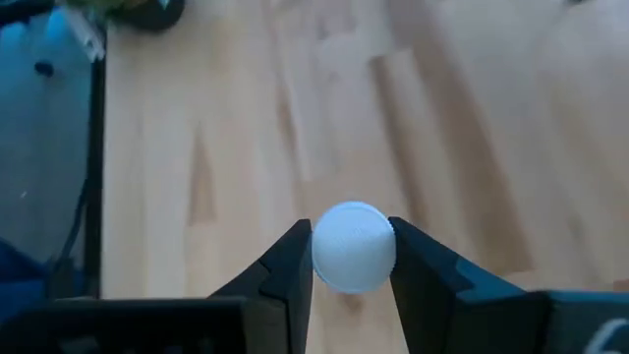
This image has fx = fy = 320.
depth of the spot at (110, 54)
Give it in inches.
Around 15.8 inches.
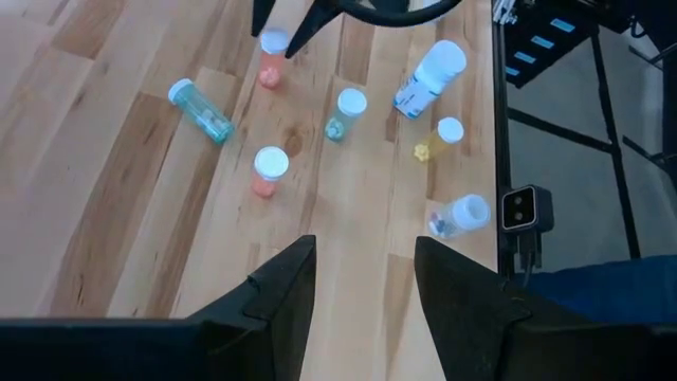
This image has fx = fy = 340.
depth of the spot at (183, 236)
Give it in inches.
Around 11.6 inches.
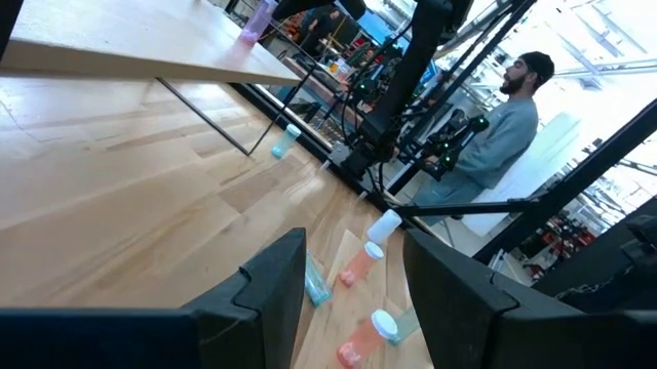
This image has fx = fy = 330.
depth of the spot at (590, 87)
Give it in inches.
Around 141.3 inches.
